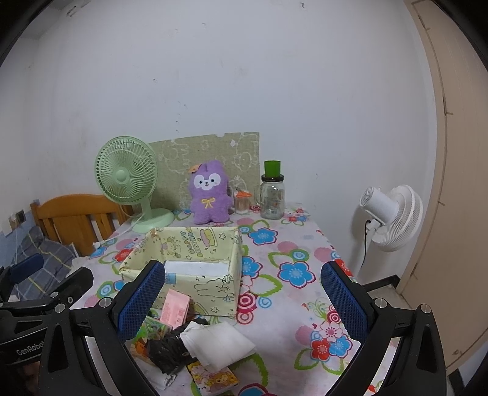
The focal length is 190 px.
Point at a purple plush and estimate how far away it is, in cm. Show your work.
Position in the image: (208, 192)
Endpoints: (190, 194), (226, 191)
Size in pixels = √((226 - 190)² + (194 - 191)²) = 36 px
Physical size ≈ 12.5 cm
Distance = focal length · physical size / size in pixels = 190 · 12.5 / 36 = 66.0 cm
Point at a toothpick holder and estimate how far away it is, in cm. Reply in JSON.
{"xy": [242, 202], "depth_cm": 66.2}
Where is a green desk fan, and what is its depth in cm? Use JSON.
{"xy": [127, 179], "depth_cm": 46.6}
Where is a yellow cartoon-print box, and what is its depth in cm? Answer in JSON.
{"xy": [213, 286], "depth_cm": 24.9}
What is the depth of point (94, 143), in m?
0.612
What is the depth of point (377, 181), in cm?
72.0
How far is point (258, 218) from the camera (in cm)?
63.3
